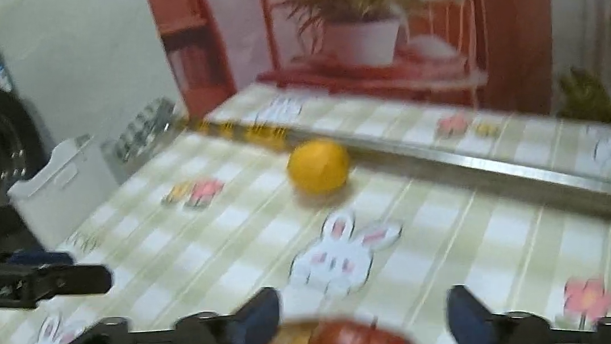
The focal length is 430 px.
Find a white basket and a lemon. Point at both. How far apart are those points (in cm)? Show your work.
White basket: pixel (74, 183), depth ≈ 106.3 cm
Lemon: pixel (318, 165), depth ≈ 40.1 cm
Difference across the image ≈ 82.4 cm
Depth difference = 106.3 - 40.1 = 66.2 cm
Straight-line distance = √(difference across the image² + depth difference²) = √(82.4² + 66.2²) = 105.7 cm
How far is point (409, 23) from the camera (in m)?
0.678
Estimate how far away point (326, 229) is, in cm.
39.0
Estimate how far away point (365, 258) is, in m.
0.354
